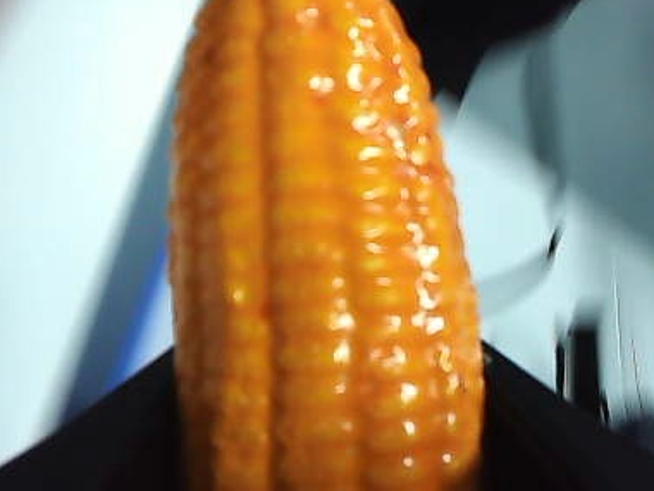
[request] When you look at this photo, can you tell me which of the two, the point at (64, 19) or the point at (186, 402), is positioned farther away from the camera that took it?
[reply] the point at (64, 19)
[request] Can you tell if the point at (111, 121) is more than 0.2 m away from the camera? True or false?
[reply] true
[request] Estimate, in the real 3D scene, the distance from the point at (186, 402) to the point at (64, 19). In meters, please. Round it.
[reply] around 0.31 m
[request] Are the camera and the point at (198, 391) separated by more than 0.12 m? True or false?
[reply] false
